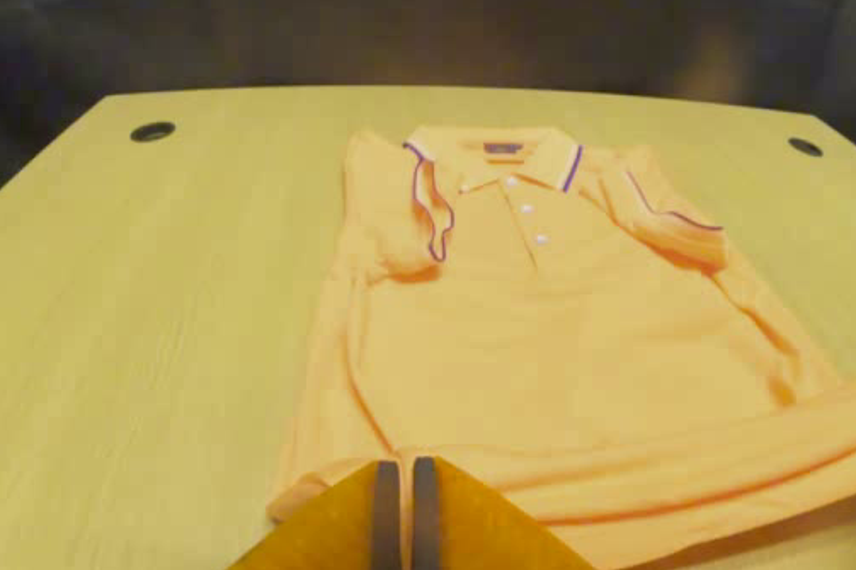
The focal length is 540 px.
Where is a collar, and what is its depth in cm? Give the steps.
Position in the image: (450, 147)
Edges: (426, 159), (579, 159)
Span in pixels = 579 - 426 = 153 px
True span ≈ 15.8 cm
Depth = focal length * true span / span in pixels = 540 * 15.8 / 153 = 55.8 cm
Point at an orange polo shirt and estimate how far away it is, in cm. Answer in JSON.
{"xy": [557, 342], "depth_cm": 32.9}
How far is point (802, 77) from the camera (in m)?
0.63
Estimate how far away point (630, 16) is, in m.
0.68
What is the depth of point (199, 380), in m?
0.31
